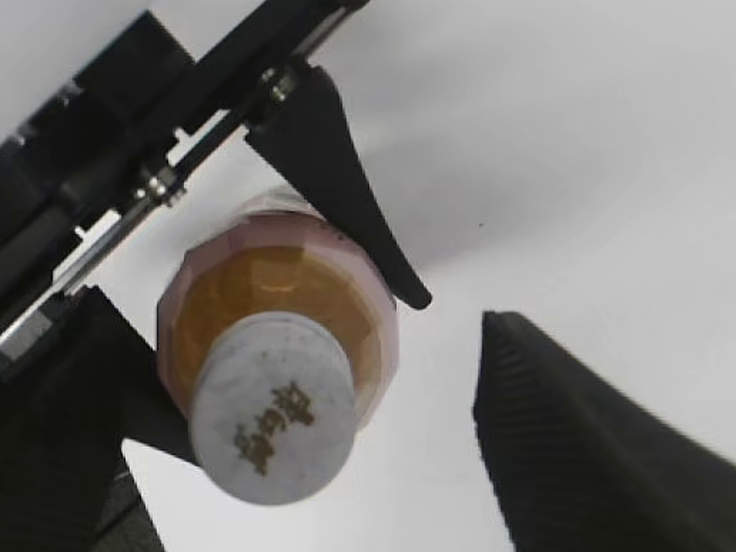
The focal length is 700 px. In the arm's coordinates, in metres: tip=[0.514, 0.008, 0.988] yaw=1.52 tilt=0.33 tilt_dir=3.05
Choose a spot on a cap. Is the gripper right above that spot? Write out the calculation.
Cap: at (276, 405)
Where the gripper would land: (304, 367)
Offset right in the picture ≈ -0.006 m
Offset up in the picture ≈ -0.006 m
Picture right, in the arm's axes = (cos(yaw), sin(yaw)) = (cos(1.52), sin(1.52)) = (0.051, 0.999)
Picture up, in the arm's axes = (-sin(yaw), cos(yaw)) = (-0.999, 0.051)
Move = offset right × picture right + offset up × picture up = -0.006 × (0.051, 0.999) + (-0.006) × (-0.999, 0.051) = (0.006, -0.006) m
New position = tip + move = (0.514, 0.008) + (0.006, -0.006) = (0.520, 0.002) m
Length of the move = √(0.006² + (-0.006)²) = 0.008 m
Lined up (within 0.02 m)? 0.008 < 0.02, so yes
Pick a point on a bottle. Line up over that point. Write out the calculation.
Bottle: at (267, 291)
Where the gripper would land: (304, 367)
Offset right in the picture ≈ -0.007 m
Offset up in the picture ≈ 0.006 m
Picture right, in the arm's axes = (cos(yaw), sin(yaw)) = (cos(1.52), sin(1.52)) = (0.051, 0.999)
Picture up, in the arm's axes = (-sin(yaw), cos(yaw)) = (-0.999, 0.051)
Move = offset right × picture right + offset up × picture up = -0.007 × (0.051, 0.999) + 0.006 × (-0.999, 0.051) = (-0.006, -0.007) m
New position = tip + move = (0.514, 0.008) + (-0.006, -0.007) = (0.508, 0.001) m
Length of the move = √((-0.006)² + (-0.007)²) = 0.009 m
Lined up to begin with (within 0.02 m)? 0.009 < 0.02, so yes
